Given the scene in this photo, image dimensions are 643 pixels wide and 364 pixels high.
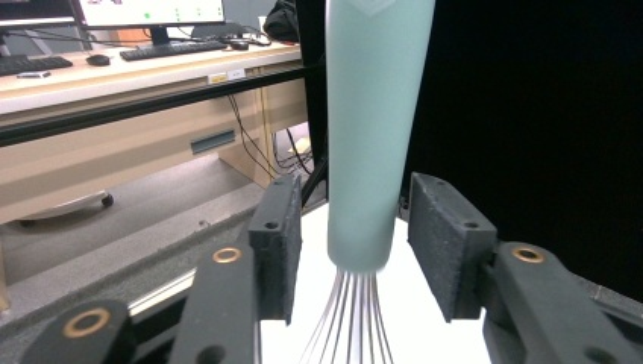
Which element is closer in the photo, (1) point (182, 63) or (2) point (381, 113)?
(2) point (381, 113)

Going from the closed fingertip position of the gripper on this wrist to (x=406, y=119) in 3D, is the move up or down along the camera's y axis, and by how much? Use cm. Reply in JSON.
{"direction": "up", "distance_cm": 2.3}

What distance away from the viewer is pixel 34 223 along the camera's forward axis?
1.633 m

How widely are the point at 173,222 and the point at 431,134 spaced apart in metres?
1.309

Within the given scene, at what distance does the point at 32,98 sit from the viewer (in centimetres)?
99.9

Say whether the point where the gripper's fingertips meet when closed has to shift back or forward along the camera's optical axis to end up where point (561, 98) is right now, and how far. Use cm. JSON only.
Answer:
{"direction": "forward", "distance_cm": 53.4}

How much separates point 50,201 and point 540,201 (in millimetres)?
1544

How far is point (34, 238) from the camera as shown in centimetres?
153.0

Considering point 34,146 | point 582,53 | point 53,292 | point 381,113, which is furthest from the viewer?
point 53,292

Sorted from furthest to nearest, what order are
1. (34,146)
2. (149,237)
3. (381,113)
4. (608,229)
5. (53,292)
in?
(149,237)
(53,292)
(34,146)
(608,229)
(381,113)

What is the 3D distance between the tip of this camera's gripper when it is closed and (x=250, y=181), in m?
1.891

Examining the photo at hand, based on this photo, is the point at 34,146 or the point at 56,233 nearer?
the point at 34,146

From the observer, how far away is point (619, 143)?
61.3 cm

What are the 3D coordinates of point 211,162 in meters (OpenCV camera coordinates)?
(-0.711, -0.120, 2.150)

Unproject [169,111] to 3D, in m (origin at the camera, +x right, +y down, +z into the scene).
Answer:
(-0.620, -0.287, 1.343)

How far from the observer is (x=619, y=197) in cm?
64.4

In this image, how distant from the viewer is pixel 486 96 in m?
0.745

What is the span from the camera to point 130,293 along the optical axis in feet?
4.141

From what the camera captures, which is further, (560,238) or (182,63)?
(182,63)

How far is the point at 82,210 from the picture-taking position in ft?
5.675

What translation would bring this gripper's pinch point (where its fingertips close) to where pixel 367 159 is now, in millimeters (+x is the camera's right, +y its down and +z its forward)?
(2, -13, -23)

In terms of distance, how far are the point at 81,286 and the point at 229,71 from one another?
1.050m

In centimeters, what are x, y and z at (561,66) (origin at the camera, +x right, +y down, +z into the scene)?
(46.6, -22.2, 62.7)

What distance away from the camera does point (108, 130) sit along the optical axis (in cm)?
121.9

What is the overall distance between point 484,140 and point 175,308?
2.772ft

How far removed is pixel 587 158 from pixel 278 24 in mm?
1466

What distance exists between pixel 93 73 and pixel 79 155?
29.8cm
